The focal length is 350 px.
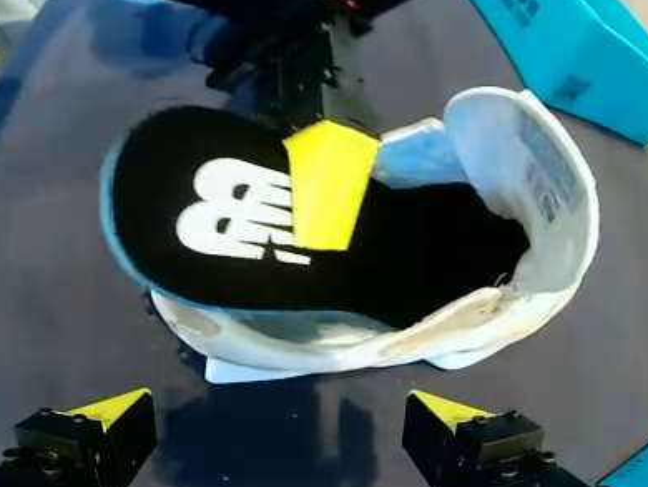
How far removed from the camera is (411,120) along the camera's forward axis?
0.284 m

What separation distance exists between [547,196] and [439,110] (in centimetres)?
22.3

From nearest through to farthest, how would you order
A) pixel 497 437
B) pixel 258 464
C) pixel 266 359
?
pixel 497 437
pixel 266 359
pixel 258 464

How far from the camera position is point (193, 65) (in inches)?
10.84

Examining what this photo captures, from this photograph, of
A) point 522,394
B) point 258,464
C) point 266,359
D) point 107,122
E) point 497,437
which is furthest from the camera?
point 107,122

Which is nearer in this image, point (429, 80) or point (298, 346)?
point (298, 346)

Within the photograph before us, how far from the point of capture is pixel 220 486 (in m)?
0.169

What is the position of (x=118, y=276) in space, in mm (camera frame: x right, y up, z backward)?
(-136, -21, -204)

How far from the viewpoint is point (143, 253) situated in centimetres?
7.6

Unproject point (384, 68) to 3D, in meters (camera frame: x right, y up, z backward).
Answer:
(0.062, 0.167, -0.303)

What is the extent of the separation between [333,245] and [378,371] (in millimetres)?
130

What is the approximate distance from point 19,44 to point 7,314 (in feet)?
1.242

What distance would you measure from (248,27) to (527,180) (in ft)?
0.417

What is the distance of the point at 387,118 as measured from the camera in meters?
0.280

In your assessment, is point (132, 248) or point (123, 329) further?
point (123, 329)

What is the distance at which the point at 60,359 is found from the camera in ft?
0.580

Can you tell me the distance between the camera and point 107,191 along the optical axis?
0.233 ft

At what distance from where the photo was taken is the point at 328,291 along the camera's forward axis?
0.117m

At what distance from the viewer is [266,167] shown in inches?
4.02

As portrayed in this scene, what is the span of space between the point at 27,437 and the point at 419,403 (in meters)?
0.108

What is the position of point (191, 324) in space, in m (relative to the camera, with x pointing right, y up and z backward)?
(-0.045, -0.028, -0.111)

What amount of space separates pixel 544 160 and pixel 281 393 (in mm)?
182

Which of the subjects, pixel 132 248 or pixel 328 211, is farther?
pixel 328 211
